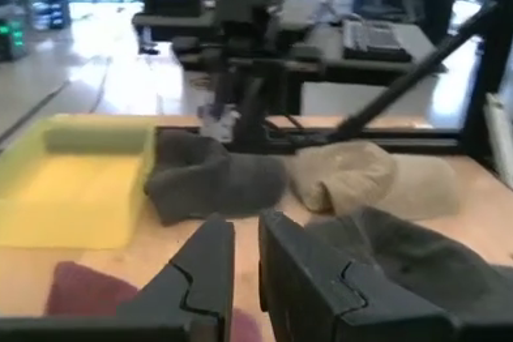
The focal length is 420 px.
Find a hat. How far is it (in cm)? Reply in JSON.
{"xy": [349, 176], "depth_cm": 52.4}
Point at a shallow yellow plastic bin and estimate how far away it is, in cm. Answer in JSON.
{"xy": [59, 189], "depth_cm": 59.3}
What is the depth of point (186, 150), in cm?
61.8
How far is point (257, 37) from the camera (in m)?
0.47
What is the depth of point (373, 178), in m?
0.53
